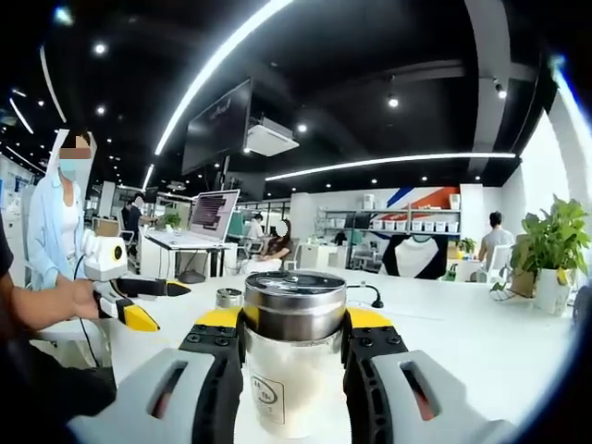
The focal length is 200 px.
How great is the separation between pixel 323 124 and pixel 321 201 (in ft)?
9.481

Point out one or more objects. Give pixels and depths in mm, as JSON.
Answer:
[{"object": "seasoning bottle", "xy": [294, 361], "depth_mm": 75}, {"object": "small metal-capped shaker", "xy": [228, 298], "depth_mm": 267}]

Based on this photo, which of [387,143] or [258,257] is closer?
[258,257]

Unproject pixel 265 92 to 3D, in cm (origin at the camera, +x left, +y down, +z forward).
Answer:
(43.9, -194.4, 244.7)

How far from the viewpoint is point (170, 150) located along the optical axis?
163.71 inches

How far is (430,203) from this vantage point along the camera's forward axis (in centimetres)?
411.9

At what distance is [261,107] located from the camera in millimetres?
2832

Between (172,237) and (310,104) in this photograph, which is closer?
(172,237)

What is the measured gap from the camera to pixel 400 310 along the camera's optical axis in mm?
448

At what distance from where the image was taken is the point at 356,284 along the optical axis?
30.69 inches

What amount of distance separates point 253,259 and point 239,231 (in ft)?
1.928

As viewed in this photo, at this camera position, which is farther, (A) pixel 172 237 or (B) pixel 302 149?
(B) pixel 302 149

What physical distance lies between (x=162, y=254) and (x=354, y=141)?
3.781 metres

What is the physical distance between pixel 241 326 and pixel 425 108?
335.3 centimetres

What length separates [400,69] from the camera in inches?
61.76

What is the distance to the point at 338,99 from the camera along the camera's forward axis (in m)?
2.467

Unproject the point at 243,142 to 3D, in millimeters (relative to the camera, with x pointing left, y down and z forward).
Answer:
(186, -288, 661)

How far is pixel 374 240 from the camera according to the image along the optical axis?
492.2cm
